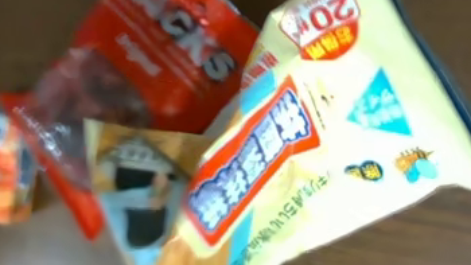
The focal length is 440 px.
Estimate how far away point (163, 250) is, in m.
0.201
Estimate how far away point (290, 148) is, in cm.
21.8
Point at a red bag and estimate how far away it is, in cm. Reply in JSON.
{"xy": [147, 73], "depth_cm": 25.4}
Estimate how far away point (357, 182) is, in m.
0.219
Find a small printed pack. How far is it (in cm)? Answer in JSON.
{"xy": [342, 136], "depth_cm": 21.3}
